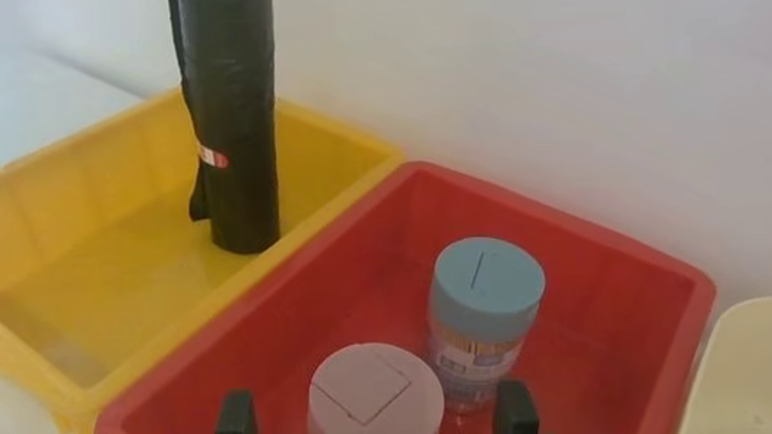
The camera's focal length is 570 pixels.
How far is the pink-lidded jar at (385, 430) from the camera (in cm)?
20.0
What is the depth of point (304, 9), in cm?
37.7
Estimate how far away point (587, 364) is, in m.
0.32
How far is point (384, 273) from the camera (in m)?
0.36
